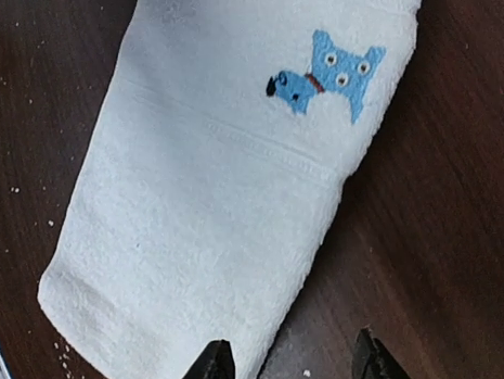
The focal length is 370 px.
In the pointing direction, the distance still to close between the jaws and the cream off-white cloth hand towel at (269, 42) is 3.8 inches.
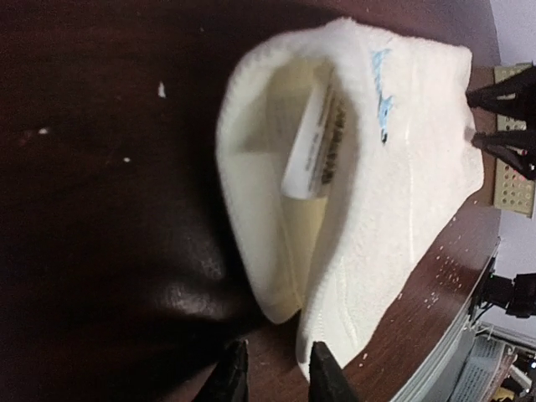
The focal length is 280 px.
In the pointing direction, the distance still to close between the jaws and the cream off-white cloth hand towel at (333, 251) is 0.3 inches.
